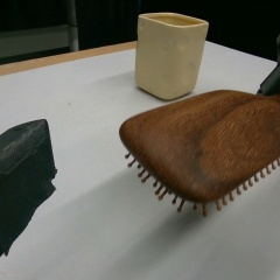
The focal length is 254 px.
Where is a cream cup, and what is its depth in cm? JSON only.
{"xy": [172, 55], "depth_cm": 34.1}
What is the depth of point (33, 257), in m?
0.175
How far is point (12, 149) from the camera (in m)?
0.072
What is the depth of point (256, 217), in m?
0.226
